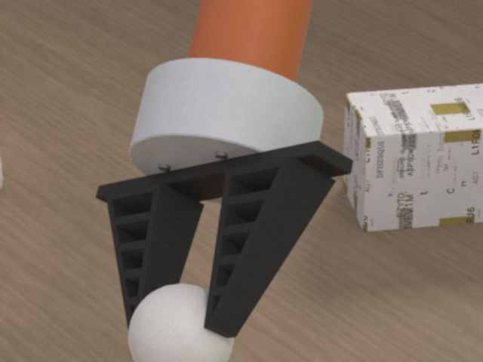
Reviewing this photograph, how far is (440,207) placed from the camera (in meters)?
1.139

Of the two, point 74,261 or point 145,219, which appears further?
point 74,261

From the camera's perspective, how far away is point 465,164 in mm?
1127

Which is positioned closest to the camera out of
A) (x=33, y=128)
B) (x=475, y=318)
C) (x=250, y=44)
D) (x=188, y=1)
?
(x=250, y=44)

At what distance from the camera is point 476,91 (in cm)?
116.4

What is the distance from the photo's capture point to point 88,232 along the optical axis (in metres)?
1.140

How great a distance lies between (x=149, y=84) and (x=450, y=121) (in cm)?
48.8

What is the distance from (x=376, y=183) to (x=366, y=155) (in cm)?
2.2

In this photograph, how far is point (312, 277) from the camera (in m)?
1.090

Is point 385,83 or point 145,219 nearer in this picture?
point 145,219

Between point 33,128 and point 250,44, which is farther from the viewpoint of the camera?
point 33,128

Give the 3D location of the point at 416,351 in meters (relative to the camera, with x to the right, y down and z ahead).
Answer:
(0.104, 0.101, 1.016)

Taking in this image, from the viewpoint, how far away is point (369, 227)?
3.734ft

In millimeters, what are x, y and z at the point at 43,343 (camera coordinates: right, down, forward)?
(-119, 97, 1024)

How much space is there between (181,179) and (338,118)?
630 mm

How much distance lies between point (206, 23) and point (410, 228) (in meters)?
0.493

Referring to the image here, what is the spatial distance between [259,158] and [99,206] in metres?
0.545

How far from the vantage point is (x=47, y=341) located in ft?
3.367

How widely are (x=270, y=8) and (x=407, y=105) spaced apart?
48.4 centimetres

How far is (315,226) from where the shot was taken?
3.763 feet

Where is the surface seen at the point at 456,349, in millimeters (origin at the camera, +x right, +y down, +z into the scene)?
(128, 100, 1018)

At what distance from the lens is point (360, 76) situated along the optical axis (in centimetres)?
135.7

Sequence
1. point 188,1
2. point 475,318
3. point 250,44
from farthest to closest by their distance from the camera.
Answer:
point 188,1, point 475,318, point 250,44
